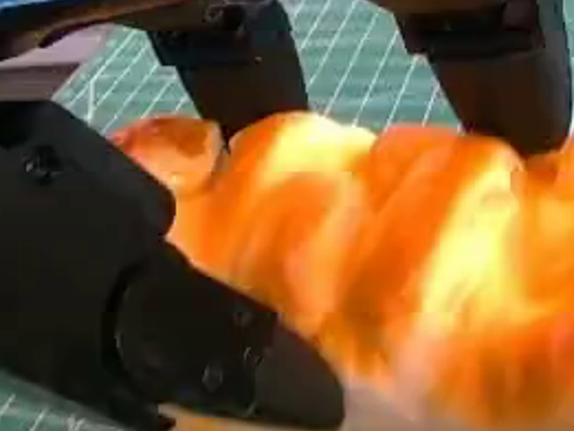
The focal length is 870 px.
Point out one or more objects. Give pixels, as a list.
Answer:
- bread (436, 275)

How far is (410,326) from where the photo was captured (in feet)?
0.458

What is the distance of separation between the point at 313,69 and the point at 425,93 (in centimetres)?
3.9

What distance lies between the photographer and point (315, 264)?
0.483 feet

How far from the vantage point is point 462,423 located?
141 millimetres

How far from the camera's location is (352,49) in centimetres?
26.4

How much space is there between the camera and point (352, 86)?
0.818 ft

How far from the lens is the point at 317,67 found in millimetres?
262

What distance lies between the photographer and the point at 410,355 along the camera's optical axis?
14.0 centimetres

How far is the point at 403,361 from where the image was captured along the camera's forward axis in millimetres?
140

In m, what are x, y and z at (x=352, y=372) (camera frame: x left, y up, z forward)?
(-0.011, -0.025, 0.142)

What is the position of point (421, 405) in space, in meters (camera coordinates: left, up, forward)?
(-0.022, -0.030, 0.141)
